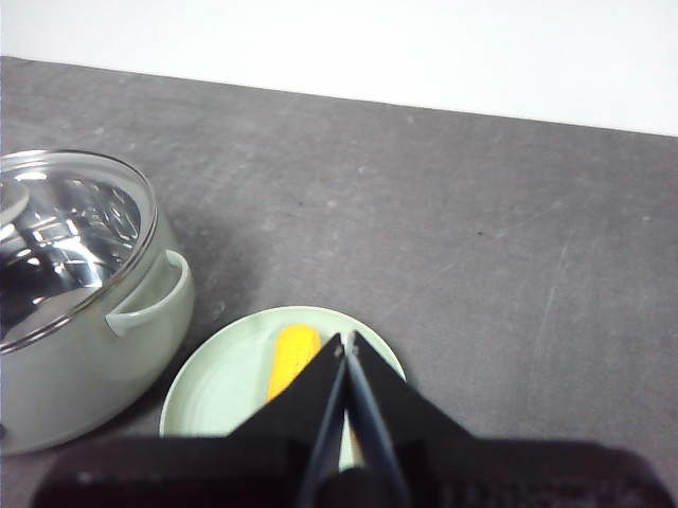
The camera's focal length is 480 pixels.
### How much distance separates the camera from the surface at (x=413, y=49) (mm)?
725

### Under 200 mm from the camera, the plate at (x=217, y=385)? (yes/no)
No

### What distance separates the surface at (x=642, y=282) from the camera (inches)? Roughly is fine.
20

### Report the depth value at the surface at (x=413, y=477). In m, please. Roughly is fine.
0.06

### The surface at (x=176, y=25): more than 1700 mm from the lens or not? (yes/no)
No

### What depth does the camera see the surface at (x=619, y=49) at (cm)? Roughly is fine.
64

